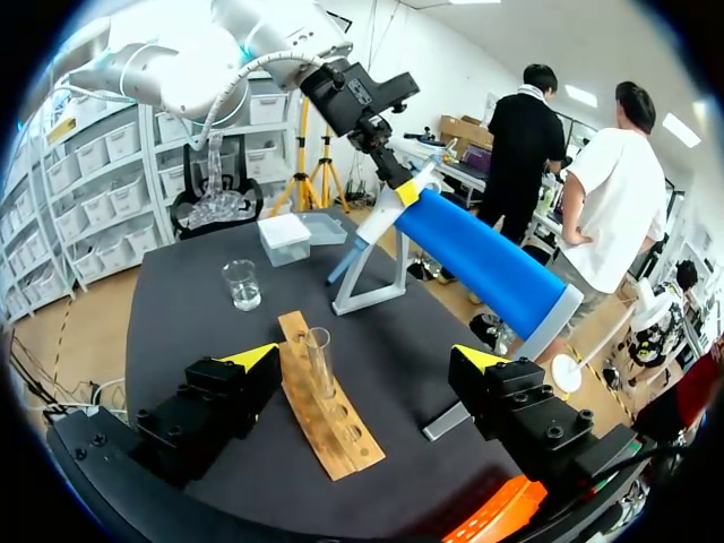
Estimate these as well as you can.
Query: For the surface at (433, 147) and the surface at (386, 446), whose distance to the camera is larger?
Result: The surface at (433, 147).
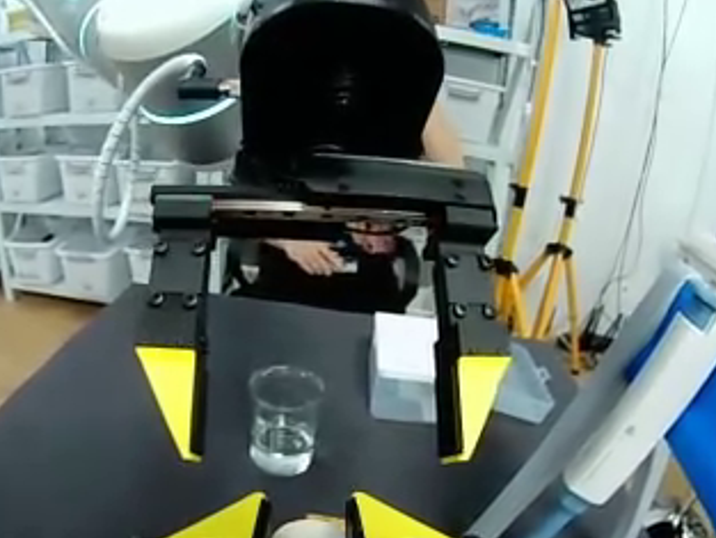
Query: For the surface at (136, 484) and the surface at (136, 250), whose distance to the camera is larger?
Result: The surface at (136, 250).
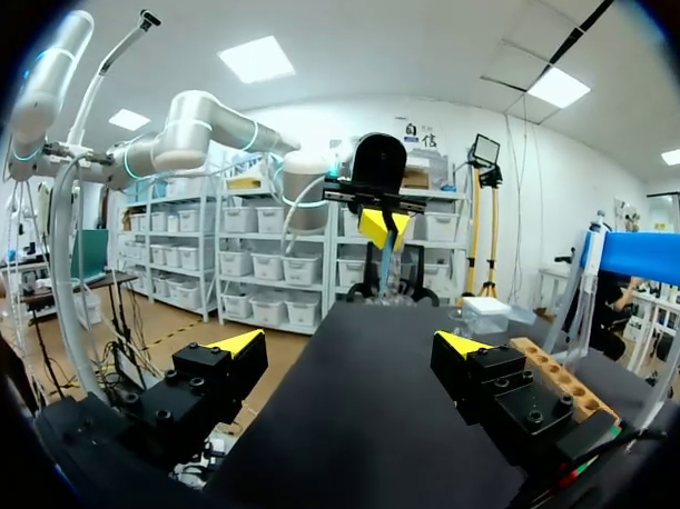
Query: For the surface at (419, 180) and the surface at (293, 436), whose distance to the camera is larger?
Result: The surface at (419, 180).
